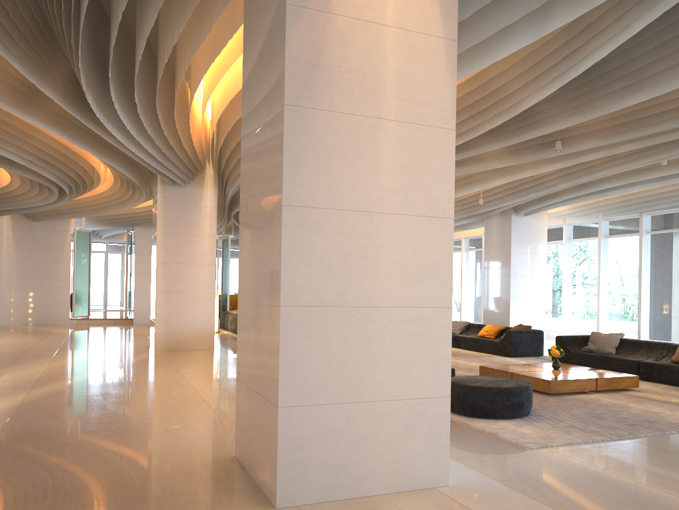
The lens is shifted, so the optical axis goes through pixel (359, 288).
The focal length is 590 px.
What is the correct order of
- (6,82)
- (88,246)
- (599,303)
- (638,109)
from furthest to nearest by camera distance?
1. (88,246)
2. (599,303)
3. (638,109)
4. (6,82)

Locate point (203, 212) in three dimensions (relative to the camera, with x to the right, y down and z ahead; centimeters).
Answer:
(-341, -166, 1282)

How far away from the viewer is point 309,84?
3.71 meters

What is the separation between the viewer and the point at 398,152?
3.96m

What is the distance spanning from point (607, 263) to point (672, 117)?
377 inches

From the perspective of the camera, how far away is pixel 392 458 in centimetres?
395

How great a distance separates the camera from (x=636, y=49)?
6.08 meters

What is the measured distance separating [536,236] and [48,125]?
40.9 ft

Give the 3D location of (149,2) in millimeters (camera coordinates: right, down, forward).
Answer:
(-1925, -2614, 5382)

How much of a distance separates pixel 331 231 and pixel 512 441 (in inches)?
113

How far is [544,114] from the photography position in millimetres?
7698

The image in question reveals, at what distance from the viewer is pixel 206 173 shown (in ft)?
42.1

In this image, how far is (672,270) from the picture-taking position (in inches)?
572

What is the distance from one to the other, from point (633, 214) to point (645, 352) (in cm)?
661

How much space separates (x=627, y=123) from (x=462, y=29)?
11.8 feet

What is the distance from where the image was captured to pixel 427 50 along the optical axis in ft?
13.3

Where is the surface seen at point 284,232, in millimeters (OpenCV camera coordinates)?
(-466, -352, 3647)

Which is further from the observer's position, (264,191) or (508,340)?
(508,340)

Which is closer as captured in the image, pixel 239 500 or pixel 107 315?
pixel 239 500

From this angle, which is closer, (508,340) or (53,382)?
(53,382)

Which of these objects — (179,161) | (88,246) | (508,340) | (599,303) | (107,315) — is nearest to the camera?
(179,161)

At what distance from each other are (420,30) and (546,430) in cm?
390

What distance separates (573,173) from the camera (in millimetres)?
11133
